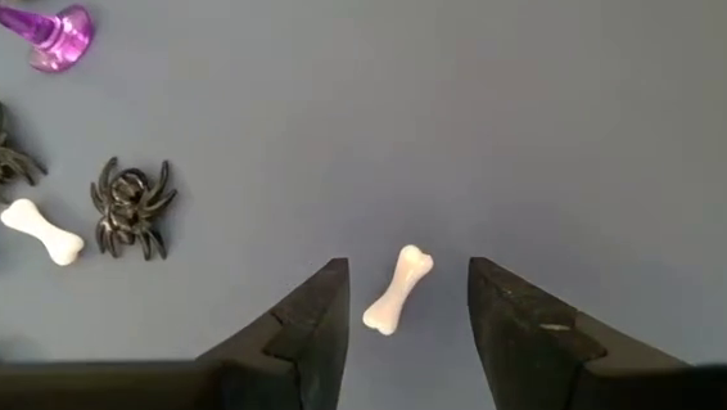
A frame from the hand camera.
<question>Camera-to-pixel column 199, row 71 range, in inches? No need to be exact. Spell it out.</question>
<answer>five inches</answer>
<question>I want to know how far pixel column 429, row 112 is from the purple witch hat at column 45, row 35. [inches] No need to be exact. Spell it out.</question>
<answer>five inches</answer>
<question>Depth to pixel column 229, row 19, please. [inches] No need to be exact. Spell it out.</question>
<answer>five inches</answer>
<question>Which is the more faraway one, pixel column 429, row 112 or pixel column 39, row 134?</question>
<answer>pixel column 39, row 134</answer>
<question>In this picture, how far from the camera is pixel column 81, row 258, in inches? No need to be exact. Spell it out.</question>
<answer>five inches</answer>
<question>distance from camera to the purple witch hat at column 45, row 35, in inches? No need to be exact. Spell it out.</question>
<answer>five inches</answer>
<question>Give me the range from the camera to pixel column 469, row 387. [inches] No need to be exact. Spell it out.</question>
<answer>four inches</answer>
